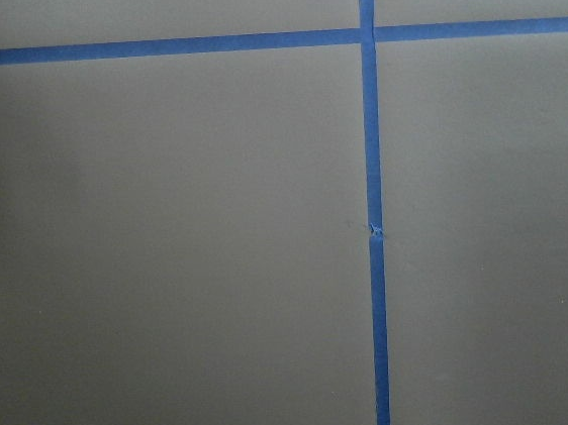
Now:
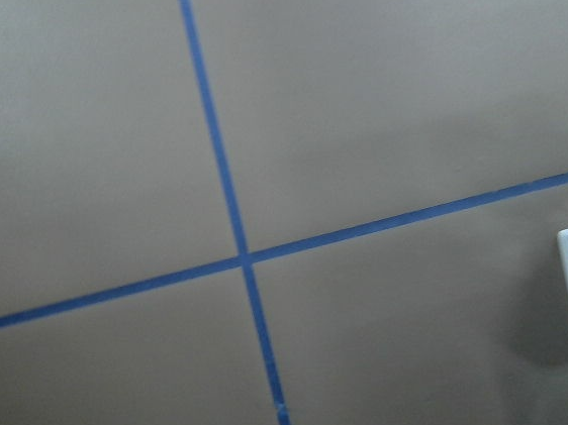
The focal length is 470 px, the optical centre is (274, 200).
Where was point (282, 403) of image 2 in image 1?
[379, 226]
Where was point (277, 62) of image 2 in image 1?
out of view
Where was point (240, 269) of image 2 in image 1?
[358, 46]
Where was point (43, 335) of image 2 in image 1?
[88, 87]
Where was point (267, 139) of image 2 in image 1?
out of view
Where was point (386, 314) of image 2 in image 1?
[530, 141]
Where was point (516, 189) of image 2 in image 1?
out of view
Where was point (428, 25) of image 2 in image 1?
out of view
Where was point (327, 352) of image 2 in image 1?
[447, 175]
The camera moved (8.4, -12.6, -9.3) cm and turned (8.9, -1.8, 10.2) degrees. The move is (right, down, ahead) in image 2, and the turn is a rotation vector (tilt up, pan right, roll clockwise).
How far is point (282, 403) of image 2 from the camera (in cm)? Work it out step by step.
Match in image 1: (379, 226)
Lens distortion: small
Without the rotation = (379, 226) rotated by (-8.9, 1.8, -10.2) degrees = (406, 280)
Parallax in x = 406 − 282 = 124 px
Pixels from centre = 406 − 274 = 132 px
Depth = (focal length × move right − pixels from centre × move ahead) / parallax = (470 × 8.4 − 132 × (-9.3)) / 124 = (3948 − (-1227.6)) / 124 = 5175.6 / 124 = 41.7 cm
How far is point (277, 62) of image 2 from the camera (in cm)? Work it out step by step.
Match in image 1: out of view, so can't triangulate
Depth by eye ≈ 43.3 cm
